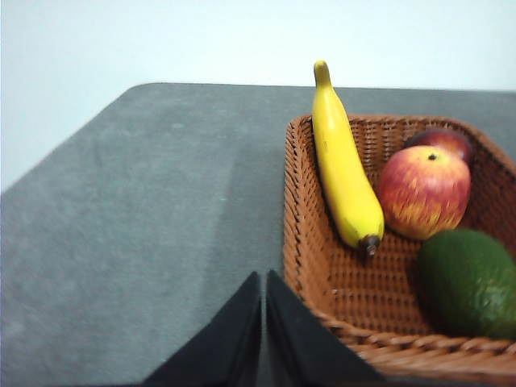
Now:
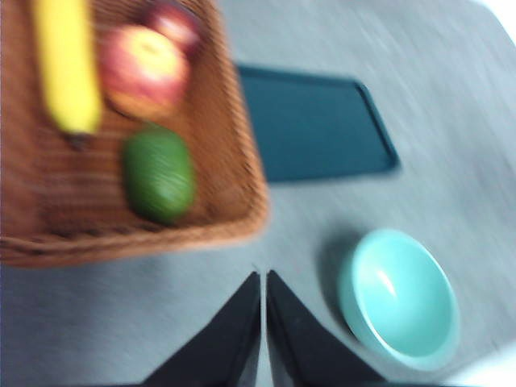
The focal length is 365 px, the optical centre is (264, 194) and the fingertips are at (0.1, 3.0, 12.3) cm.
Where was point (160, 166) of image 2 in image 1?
[480, 261]
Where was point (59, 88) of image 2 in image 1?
[347, 203]
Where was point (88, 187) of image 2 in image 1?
[379, 304]
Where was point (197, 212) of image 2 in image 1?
out of view
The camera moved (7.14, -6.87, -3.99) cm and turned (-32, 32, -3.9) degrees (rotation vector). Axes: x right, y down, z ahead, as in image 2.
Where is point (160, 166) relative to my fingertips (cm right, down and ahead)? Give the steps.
Same point in image 1: (480, 261)
Lens distortion: small
Corrected for the turn = (480, 261) rotated by (32, -32, 3.9) degrees = (258, 56)
Disparity in y = 56 - 166 = -110 px
Pixels from centre = 56 - 194 = -138 px
Depth = (focal length * move down - pixels from centre * move ahead) / disparity = (365 * (-6.87) - (-138) * (-3.99)) / (-110) = (-2507.55 - 550.62) / (-110) = -3058.17 / (-110) = 27.8 cm
Right of the camera = (x - centre x) * depth / focal length = (160 - 264) * 27.8 / 365 = -7.9 cm
Down from the camera = (y - centre y) * depth / focal length = (166 - 194) * 27.8 / 365 = -2.1 cm
Offset = (right, down, depth) - fingertips = (-7.9, -2.1, 27.8) - (0.1, 3.0, 12.3) = (-8.0, -5.1, 15.5) cm
Would the fingertips close on that exact spot? no
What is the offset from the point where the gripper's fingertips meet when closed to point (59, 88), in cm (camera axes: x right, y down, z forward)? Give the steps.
Same point in image 1: (347, 203)
Lens distortion: small
Corrected for the turn = (347, 203) rotated by (32, -32, 3.9) degrees = (135, -33)
Disparity in y = -33 - 88 = -121 px
Pixels from centre = -33 - 194 = -227 px
Depth = (focal length * move down - pixels from centre * move ahead) / disparity = (365 * (-6.87) - (-227) * (-3.99)) / (-121) = (-2507.55 - 905.73) / (-121) = -3413.28 / (-121) = 28.2 cm
Right of the camera ≈ -15.6 cm
Down from the camera ≈ -8.1 cm
Offset = (right, down, depth) - fingertips = (-15.6, -8.1, 28.2) - (0.1, 3.0, 12.3) = (-15.7, -11.1, 15.9) cm
Would the fingertips close on that exact spot? no
